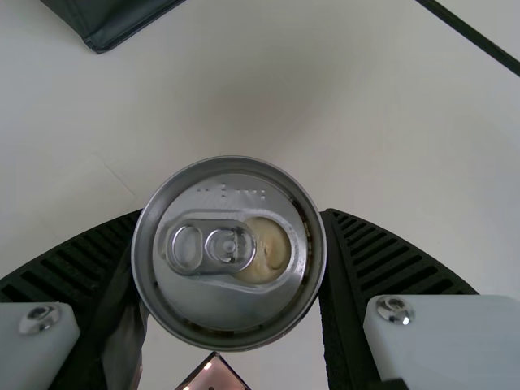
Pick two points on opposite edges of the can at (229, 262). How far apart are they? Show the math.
Actual size ≈ 5.7 cm
Opposite edges: (229, 157), (229, 350)
Size in pixels = 350 − 157 = 193 px
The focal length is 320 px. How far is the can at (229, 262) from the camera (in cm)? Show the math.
Depth = focal length × actual size ÷ size in pixels = 320 × 5.7 ÷ 193 = 9.5 cm
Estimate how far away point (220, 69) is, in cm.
28.2
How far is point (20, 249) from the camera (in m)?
0.23
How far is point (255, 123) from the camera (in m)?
0.27
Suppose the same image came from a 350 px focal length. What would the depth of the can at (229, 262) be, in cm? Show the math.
Depth = focal length × actual size ÷ size in pixels = 350 × 5.7 ÷ 193 = 10.3 cm
